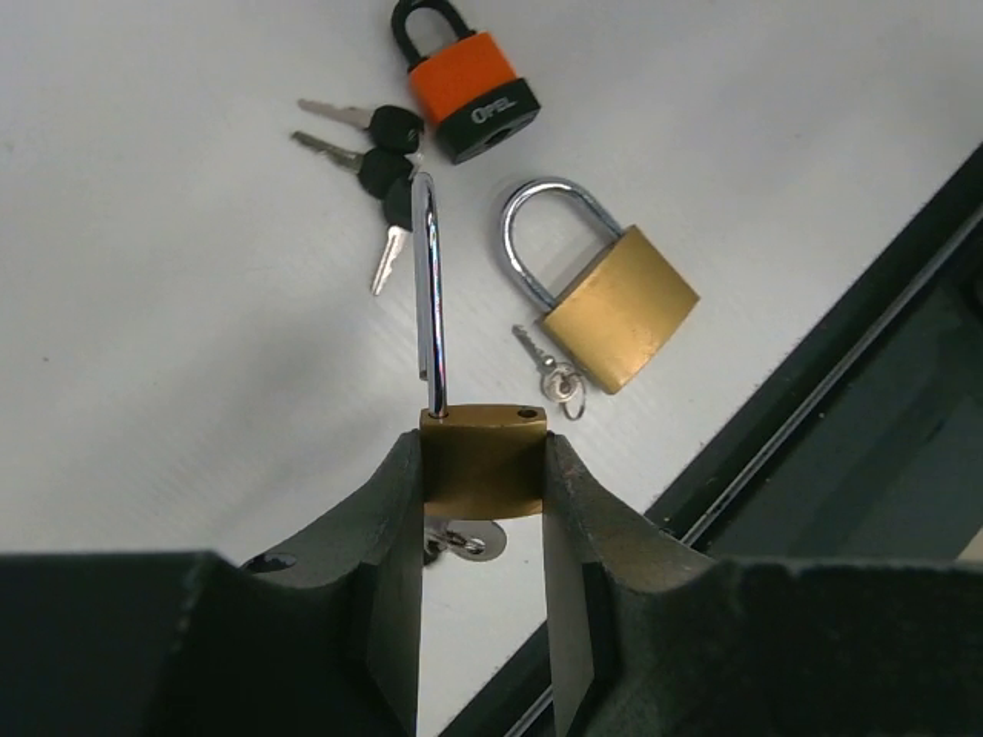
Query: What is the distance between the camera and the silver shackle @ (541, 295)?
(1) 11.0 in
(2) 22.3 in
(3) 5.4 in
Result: 1
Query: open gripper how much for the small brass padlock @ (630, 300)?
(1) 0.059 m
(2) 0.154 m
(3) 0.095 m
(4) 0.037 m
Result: 1
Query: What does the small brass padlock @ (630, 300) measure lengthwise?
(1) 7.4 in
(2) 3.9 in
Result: 2
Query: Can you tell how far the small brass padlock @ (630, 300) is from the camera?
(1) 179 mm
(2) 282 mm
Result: 2
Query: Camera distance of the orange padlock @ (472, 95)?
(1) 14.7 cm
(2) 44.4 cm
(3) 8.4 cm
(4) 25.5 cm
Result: 4
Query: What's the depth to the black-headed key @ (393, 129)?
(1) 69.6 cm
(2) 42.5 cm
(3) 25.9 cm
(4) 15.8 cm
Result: 3
